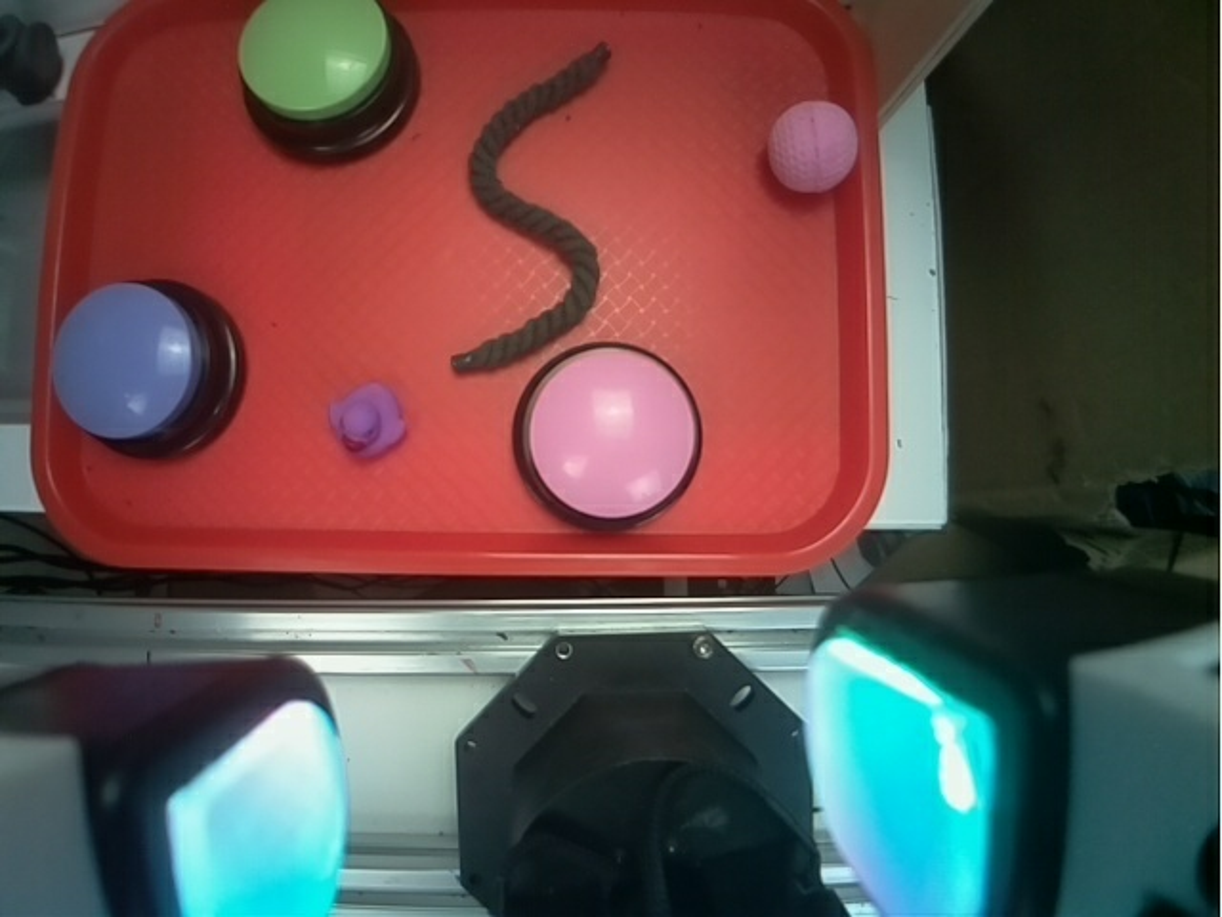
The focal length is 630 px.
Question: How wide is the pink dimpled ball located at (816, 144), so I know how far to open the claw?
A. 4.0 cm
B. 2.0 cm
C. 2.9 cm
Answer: A. 4.0 cm

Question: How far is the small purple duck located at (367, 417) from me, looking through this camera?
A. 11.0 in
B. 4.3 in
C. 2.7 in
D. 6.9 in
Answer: A. 11.0 in

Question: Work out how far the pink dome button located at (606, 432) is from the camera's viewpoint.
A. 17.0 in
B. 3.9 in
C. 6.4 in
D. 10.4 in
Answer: D. 10.4 in

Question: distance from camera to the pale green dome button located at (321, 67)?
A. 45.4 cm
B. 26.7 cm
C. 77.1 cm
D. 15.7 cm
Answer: B. 26.7 cm

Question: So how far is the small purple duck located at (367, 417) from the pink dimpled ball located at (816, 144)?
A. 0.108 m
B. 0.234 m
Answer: B. 0.234 m

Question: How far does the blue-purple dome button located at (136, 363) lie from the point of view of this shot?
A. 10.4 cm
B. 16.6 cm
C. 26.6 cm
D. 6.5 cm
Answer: C. 26.6 cm

